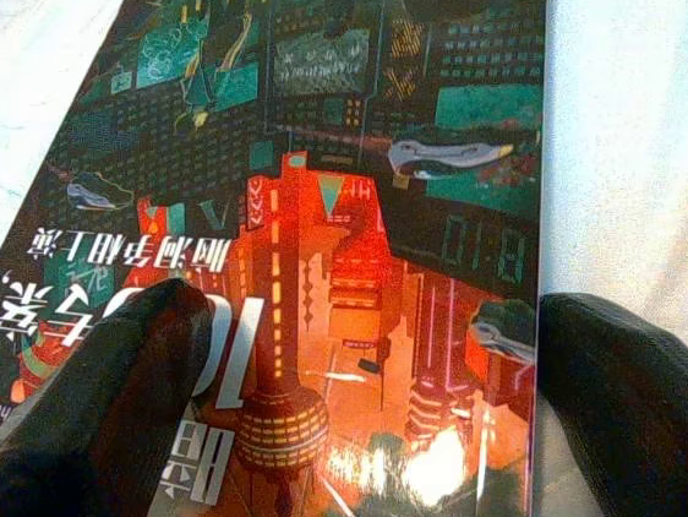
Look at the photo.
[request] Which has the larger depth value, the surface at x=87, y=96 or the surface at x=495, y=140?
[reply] surface at x=87, y=96
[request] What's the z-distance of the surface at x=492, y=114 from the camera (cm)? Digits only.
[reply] 10.6
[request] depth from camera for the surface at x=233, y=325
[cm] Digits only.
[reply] 10.5
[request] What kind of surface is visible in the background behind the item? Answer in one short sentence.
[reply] The background is a pale, whitish surface.
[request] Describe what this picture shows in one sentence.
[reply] Two dark gripper fingers are on either side of a glossy printed cover with a red and dark green city illustration and white Chinese lettering, seen upside down.
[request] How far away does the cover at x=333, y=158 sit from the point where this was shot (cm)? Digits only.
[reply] 11.4
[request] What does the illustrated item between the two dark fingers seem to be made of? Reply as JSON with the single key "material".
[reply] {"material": "glossy paper or card"}
